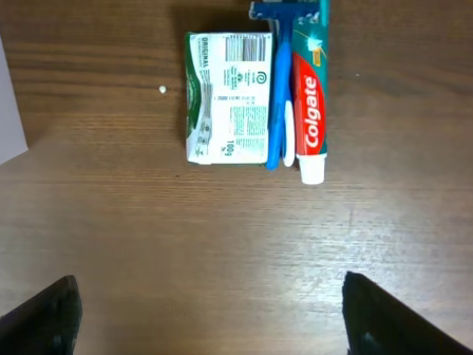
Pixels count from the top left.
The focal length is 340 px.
Which side of the toothpaste tube seen at 309,112 would you tap to send it away from the middle of the picture, right or left?
Left

Sorting detections by x ascending, would the toothpaste tube seen at 309,112 come after or before an object sitting exactly at the image centre?
After

If the image is revealed gradually from the bottom up, which of the blue razor seen at 282,12 or the toothpaste tube seen at 309,112 appears last?
The blue razor

Trimming the picture strip by strip from its bottom, does the toothpaste tube seen at 309,112 survive longer than the blue razor seen at 282,12?
No

